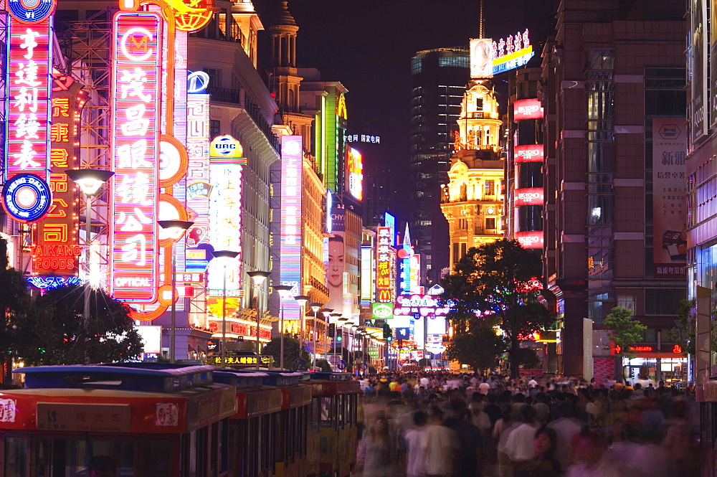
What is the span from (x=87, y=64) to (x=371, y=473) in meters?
44.9

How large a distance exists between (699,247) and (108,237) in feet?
102

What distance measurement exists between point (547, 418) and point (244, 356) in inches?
1200

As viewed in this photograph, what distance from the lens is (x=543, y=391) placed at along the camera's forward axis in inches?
1518

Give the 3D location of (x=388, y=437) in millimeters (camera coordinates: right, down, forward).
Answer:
(460, 3082, 18781)

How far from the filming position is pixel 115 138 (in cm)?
4653

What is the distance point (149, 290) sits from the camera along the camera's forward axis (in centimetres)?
4569

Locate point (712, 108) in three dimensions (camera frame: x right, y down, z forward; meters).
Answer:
(16.79, -6.16, 57.62)

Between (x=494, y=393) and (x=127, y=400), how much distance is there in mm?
21108

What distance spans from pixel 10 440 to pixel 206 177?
5989 centimetres

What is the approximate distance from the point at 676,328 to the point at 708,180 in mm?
13904

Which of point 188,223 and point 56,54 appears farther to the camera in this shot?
point 56,54

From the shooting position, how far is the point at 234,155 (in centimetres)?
7550

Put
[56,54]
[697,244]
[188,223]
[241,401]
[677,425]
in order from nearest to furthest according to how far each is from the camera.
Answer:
[241,401], [677,425], [188,223], [56,54], [697,244]

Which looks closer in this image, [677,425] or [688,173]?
[677,425]

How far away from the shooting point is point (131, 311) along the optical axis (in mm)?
48906

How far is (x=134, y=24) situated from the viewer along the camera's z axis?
1897 inches

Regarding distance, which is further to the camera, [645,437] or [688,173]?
[688,173]

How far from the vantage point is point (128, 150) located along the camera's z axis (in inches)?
1843

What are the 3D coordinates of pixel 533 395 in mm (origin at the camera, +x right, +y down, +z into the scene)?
(4231, 3806, 29438)

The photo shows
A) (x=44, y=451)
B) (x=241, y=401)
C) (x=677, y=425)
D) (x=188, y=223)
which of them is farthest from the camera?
(x=188, y=223)

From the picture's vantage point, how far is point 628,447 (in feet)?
45.5

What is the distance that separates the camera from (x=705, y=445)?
1831cm
